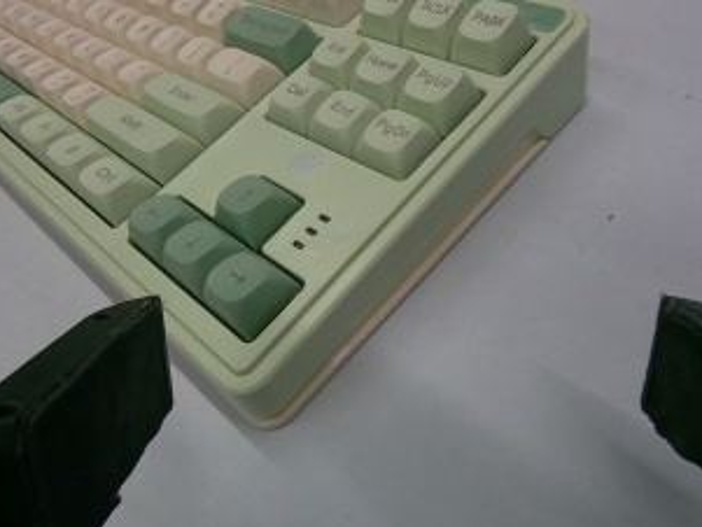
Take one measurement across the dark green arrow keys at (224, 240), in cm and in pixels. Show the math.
Real size ≈ 3.4 cm
Edges: (185, 286), (272, 185)
Size in the image = √((272 − 185)² + (286 − 185)²) = 133 px
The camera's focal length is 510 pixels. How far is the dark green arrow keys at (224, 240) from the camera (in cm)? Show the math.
Depth = focal length × real size / size in the image = 510 × 3.4 / 133 = 13.0 cm
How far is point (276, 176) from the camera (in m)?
0.145
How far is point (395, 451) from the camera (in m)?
0.118
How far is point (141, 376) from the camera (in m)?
0.081
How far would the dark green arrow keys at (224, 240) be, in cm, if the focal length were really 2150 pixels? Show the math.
Depth = focal length × real size / size in the image = 2150 × 3.4 / 133 = 55.0 cm
